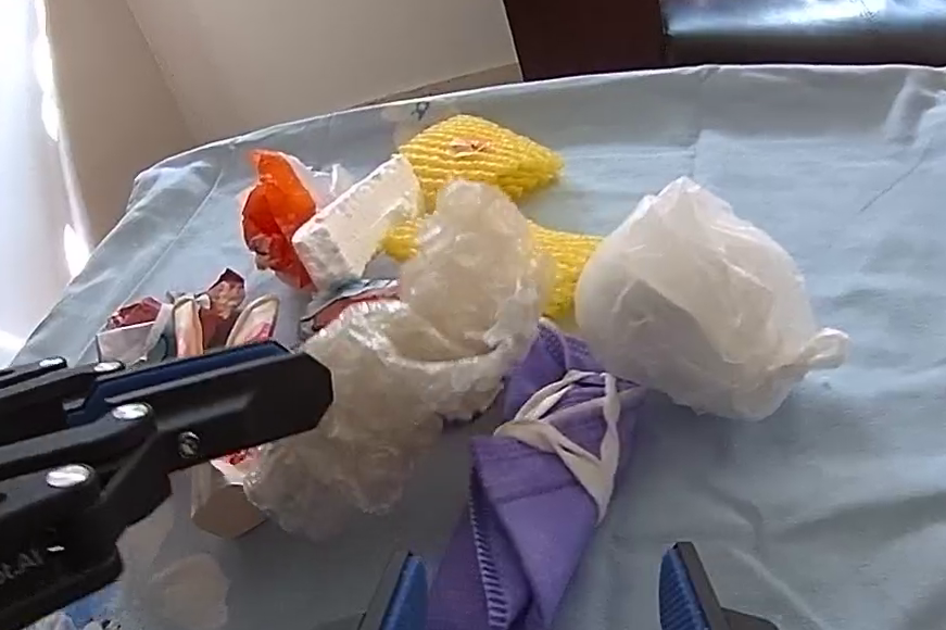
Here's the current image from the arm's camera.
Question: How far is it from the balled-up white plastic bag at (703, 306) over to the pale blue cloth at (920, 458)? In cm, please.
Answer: 7.5

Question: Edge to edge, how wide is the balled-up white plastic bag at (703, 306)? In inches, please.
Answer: 2.5

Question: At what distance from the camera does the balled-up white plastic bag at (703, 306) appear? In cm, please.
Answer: 15.5

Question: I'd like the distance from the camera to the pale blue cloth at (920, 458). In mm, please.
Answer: 160

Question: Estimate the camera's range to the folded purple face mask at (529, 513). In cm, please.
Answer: 15.3

